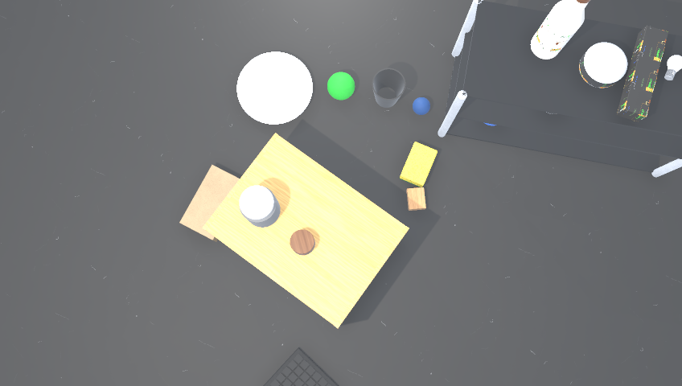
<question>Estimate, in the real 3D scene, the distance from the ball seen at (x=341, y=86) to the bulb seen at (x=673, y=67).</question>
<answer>0.70 m</answer>
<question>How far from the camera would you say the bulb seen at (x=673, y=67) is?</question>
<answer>1.29 m</answer>
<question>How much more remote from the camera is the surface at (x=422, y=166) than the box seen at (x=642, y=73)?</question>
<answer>0.27 m</answer>
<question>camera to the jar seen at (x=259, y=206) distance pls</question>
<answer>1.25 m</answer>
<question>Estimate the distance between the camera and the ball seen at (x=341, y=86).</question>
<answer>1.55 m</answer>
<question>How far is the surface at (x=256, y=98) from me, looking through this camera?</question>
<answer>1.61 m</answer>
